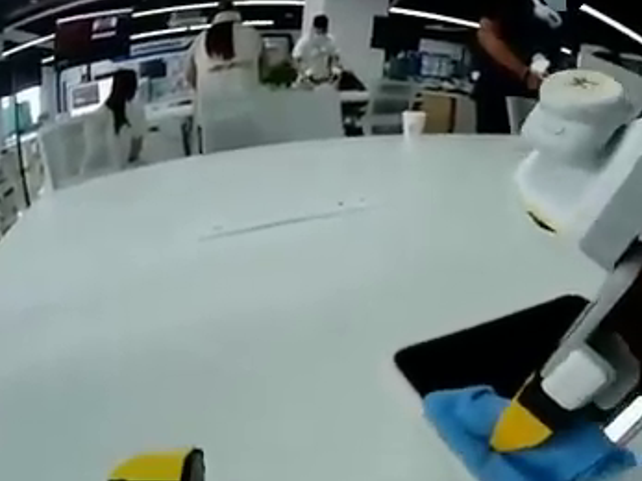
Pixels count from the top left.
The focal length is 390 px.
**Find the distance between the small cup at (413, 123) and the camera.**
1206 millimeters

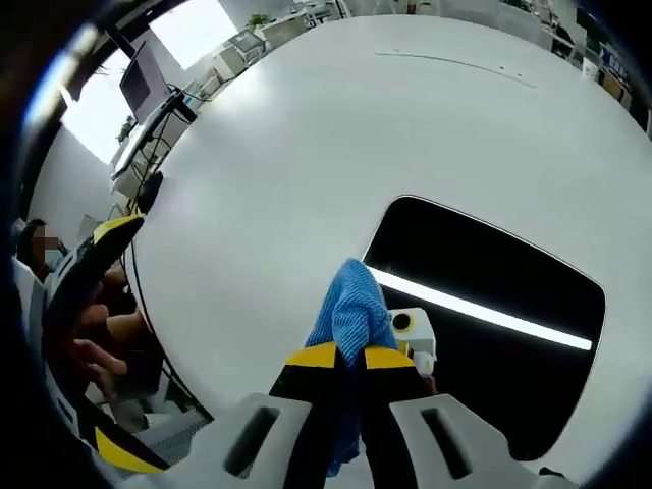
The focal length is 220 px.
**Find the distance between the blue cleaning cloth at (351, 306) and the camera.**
107 millimeters

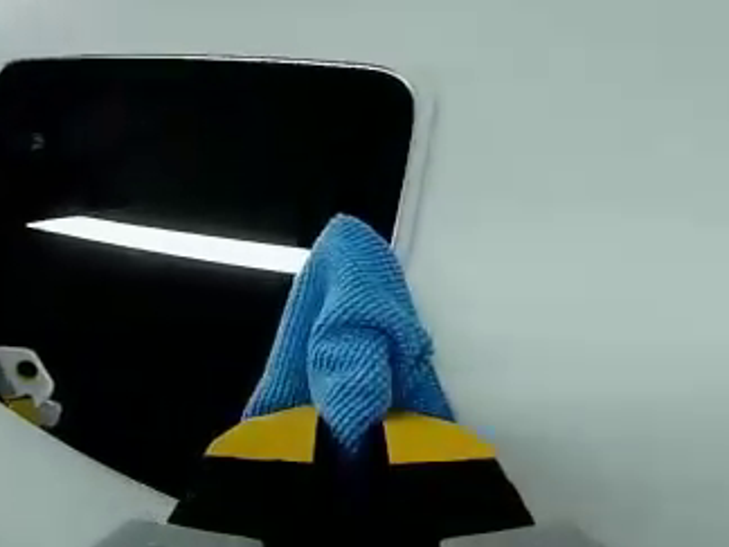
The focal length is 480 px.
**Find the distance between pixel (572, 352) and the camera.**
132 millimeters

